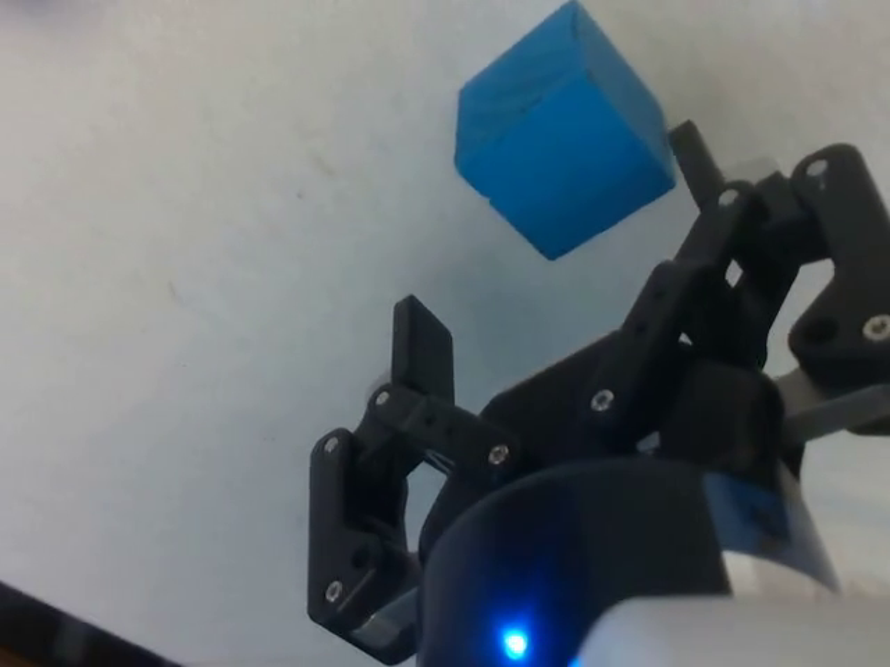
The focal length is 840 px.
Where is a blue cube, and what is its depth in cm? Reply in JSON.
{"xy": [563, 128], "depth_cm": 24.8}
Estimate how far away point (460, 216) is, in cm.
33.1
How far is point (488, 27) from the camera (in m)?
0.278
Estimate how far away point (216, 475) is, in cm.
46.3
